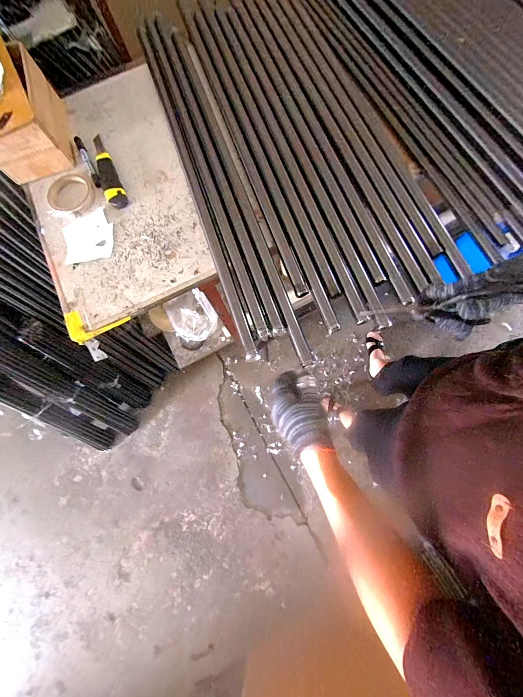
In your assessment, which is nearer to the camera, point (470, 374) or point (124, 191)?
point (470, 374)

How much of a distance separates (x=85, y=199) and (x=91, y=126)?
0.206 metres

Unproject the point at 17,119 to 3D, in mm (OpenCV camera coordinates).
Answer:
(-430, -404, 463)

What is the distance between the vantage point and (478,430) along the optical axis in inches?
9.82

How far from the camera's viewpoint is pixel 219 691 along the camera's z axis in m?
1.019

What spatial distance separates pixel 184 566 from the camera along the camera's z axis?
1118 millimetres

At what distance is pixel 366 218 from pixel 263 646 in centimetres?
153.5

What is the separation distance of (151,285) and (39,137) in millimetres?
349

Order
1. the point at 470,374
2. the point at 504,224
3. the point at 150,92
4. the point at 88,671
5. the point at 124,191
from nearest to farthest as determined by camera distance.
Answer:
1. the point at 470,374
2. the point at 504,224
3. the point at 124,191
4. the point at 150,92
5. the point at 88,671

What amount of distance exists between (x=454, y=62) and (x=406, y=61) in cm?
8.9

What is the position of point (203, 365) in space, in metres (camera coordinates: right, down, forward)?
(-0.288, 0.086, 1.293)

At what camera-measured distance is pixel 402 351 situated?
120.3 centimetres

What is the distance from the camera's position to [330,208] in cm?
48.6

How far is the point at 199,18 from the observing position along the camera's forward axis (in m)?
0.614

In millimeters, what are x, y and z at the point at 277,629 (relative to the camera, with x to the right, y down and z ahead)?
(64, 1121, 1046)

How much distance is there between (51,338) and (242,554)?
112.3 centimetres

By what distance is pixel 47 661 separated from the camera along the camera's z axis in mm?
1058

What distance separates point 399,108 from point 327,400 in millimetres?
985

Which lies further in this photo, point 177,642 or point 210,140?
point 177,642

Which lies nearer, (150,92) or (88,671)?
(150,92)

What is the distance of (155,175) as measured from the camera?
21.69 inches

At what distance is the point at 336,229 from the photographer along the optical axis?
1.575 feet

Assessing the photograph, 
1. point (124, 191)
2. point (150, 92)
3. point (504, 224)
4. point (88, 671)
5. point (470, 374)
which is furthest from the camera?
point (88, 671)
